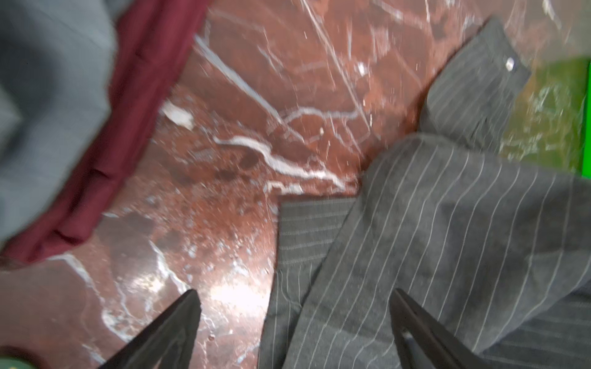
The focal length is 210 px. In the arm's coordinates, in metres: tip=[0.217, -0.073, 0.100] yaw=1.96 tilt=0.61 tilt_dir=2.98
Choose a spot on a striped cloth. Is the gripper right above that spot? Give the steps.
Striped cloth: pixel (464, 227)
Going straight down, the gripper lands at: (255, 251)
Error right in the image ≈ 0.155 m
Error up in the image ≈ 0.022 m
Image right, in the arm's axes = (cos(yaw), sin(yaw)) = (cos(1.96), sin(1.96)) = (-0.379, 0.925)
Image up, in the arm's axes = (-sin(yaw), cos(yaw)) = (-0.925, -0.379)
Move = error right * image right + error up * image up = 0.155 * (-0.379, 0.925) + 0.022 * (-0.925, -0.379) = (-0.079, 0.135) m
Target = tip + move = (0.217, -0.073) + (-0.079, 0.135) = (0.138, 0.062) m
Distance to move = sqrt((-0.079)^2 + 0.135^2) = 0.156 m
Lined up (within 0.02 m)? 0.156 >= 0.02, so no
